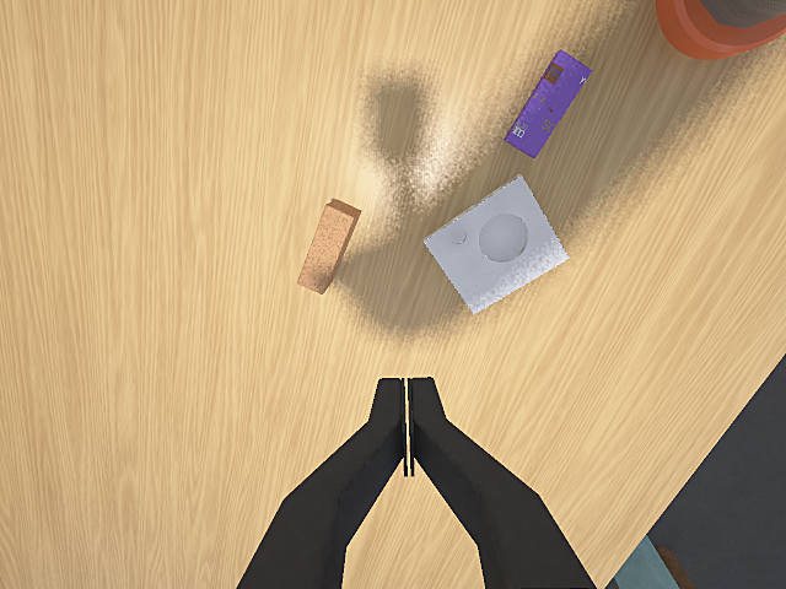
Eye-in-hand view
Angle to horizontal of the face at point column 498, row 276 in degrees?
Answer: 0°.
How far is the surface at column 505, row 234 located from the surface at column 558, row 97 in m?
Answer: 0.100 m.
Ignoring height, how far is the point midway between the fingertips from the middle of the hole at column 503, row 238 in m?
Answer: 0.073 m.
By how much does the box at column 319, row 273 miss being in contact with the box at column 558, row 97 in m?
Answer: 0.120 m.
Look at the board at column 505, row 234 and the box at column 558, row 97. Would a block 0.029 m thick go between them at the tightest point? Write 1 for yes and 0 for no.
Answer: 0
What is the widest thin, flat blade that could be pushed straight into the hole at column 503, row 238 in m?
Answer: 0.039 m.
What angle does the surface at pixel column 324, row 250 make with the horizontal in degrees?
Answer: 0°.
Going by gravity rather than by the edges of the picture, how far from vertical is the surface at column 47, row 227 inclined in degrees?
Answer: 90°.
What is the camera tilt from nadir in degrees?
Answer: 21°.
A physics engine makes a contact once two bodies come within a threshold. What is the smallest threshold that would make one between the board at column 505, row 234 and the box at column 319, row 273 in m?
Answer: 0.055 m.
